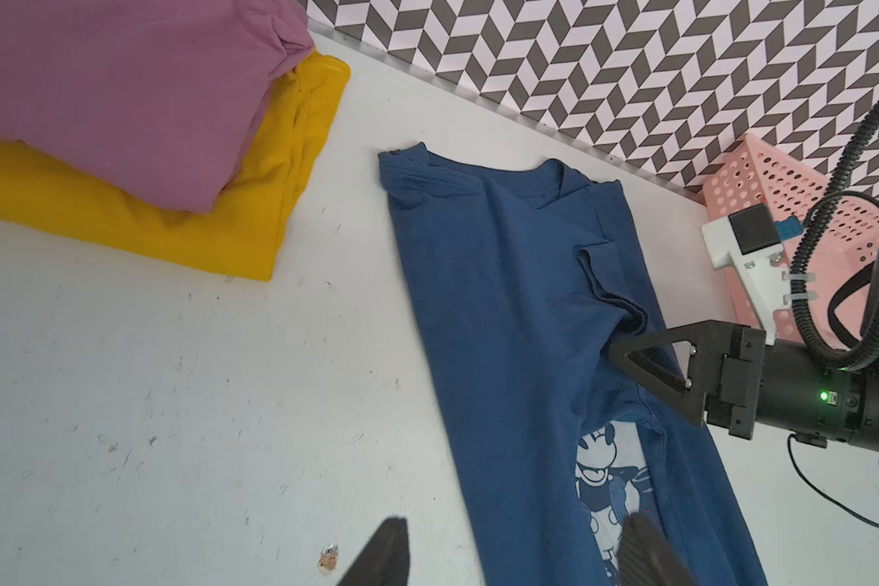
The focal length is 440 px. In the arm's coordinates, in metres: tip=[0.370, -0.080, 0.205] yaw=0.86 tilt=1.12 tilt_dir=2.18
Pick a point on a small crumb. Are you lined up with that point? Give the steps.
Small crumb: at (327, 558)
Spot straight below the gripper: (318, 554)
Offset right in the image ≈ 0.006 m
Offset up in the image ≈ -0.002 m
Image right, in the arm's axes = (cos(yaw), sin(yaw)) = (cos(0.86), sin(0.86)) = (0.652, 0.758)
Image up, in the arm's axes = (-sin(yaw), cos(yaw)) = (-0.758, 0.652)
Move = offset right * image right + offset up * image up = 0.006 * (0.652, 0.758) + (-0.002) * (-0.758, 0.652) = (0.005, 0.003) m
Target = tip + move = (0.370, -0.080) + (0.005, 0.003) = (0.375, -0.077) m
Distance to move = sqrt(0.005^2 + 0.003^2) = 0.006 m
Lined up (within 0.02 m)? 0.006 < 0.02, so yes
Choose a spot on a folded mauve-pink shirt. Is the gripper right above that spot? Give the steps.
Folded mauve-pink shirt: at (46, 25)
Spot straight below the gripper: (318, 554)
Offset right in the image ≈ -0.191 m
Offset up in the image ≈ 0.213 m
Image right, in the arm's axes = (cos(yaw), sin(yaw)) = (cos(0.86), sin(0.86)) = (0.652, 0.758)
Image up, in the arm's axes = (-sin(yaw), cos(yaw)) = (-0.758, 0.652)
Move = offset right * image right + offset up * image up = -0.191 * (0.652, 0.758) + 0.213 * (-0.758, 0.652) = (-0.286, -0.006) m
Target = tip + move = (0.370, -0.080) + (-0.286, -0.006) = (0.084, -0.086) m
Distance to move = sqrt((-0.286)^2 + (-0.006)^2) = 0.286 m
Lined up (within 0.02 m)? 0.286 >= 0.02, so no
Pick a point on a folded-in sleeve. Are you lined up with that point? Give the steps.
Folded-in sleeve: at (611, 287)
Spot straight below the gripper: (318, 554)
Offset right in the image ≈ 0.225 m
Offset up in the image ≈ 0.206 m
Image right, in the arm's axes = (cos(yaw), sin(yaw)) = (cos(0.86), sin(0.86)) = (0.652, 0.758)
Image up, in the arm's axes = (-sin(yaw), cos(yaw)) = (-0.758, 0.652)
Move = offset right * image right + offset up * image up = 0.225 * (0.652, 0.758) + 0.206 * (-0.758, 0.652) = (-0.009, 0.305) m
Target = tip + move = (0.370, -0.080) + (-0.009, 0.305) = (0.361, 0.225) m
Distance to move = sqrt((-0.009)^2 + 0.305^2) = 0.305 m
Lined up (within 0.02 m)? 0.305 >= 0.02, so no
